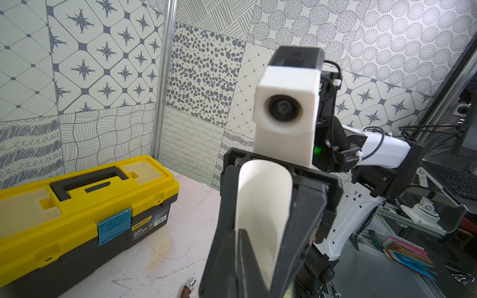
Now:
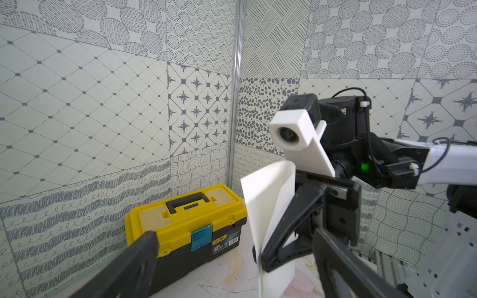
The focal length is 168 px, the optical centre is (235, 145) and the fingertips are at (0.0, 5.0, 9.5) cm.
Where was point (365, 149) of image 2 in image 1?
[323, 133]
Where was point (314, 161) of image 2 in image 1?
[295, 148]
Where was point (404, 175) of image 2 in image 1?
[351, 162]
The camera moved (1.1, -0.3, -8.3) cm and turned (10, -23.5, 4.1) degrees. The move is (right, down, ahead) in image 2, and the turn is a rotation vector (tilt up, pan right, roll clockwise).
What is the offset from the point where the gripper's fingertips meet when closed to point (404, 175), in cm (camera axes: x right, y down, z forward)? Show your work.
Match in image 1: (351, 162)
Lens distortion: small
With the camera's turn undone = (351, 162) rotated by (-10, 23.5, -4.1) degrees = (519, 195)
Disparity in x = 519 − 404 = 115 px
Pixels from centre = 519 − 235 = 284 px
Depth = (focal length × move right − pixels from centre × move ahead) / disparity = (168 × 1.1 − 284 × (-8.3)) / 115 = (184.8 − (-2357.2)) / 115 = 2542 / 115 = 22.1 cm
Right of the camera ≈ 22.4 cm
Down from the camera ≈ 3.8 cm
From the fingertips = (right, down, depth) − fingertips = (22.4, 3.8, 22.1) − (0.0, 5.0, 9.5) = (22.4, -1.2, 12.6) cm
Is that point where the fingertips would close? no
